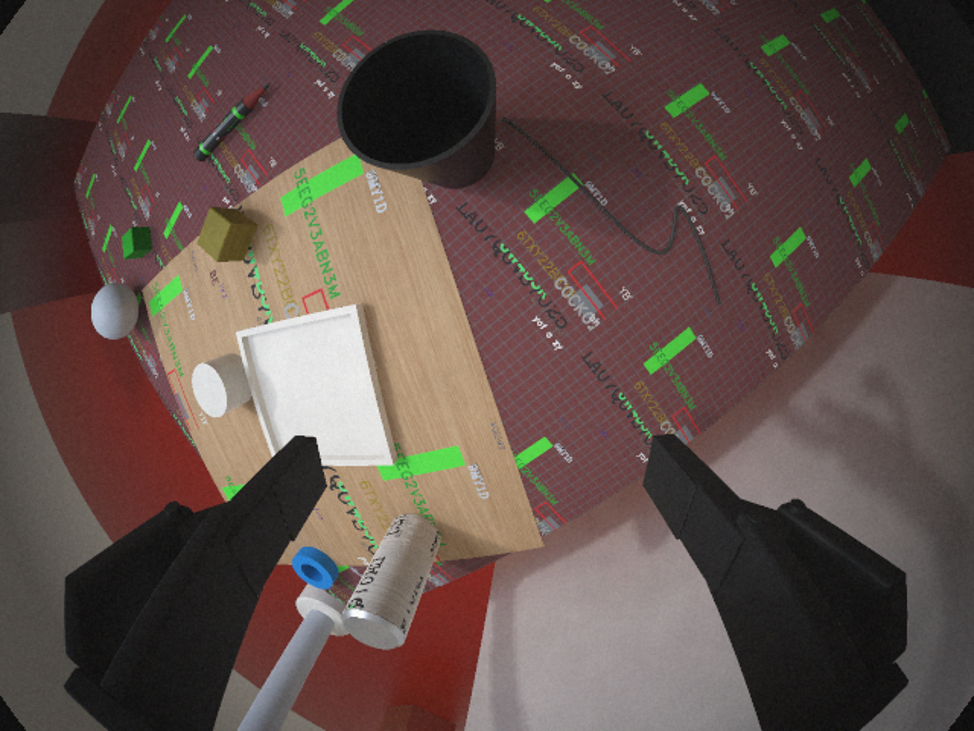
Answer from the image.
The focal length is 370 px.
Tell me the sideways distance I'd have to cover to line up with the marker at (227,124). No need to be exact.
I'd say 26 centimeters to the left.
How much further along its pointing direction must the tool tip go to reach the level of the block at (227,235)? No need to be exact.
18 centimeters or so.
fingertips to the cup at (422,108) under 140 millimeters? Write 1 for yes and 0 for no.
0
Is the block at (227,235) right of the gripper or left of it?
Hmm, left.
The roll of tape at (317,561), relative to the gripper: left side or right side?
Confirmed: left.
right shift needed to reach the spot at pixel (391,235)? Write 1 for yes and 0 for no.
0
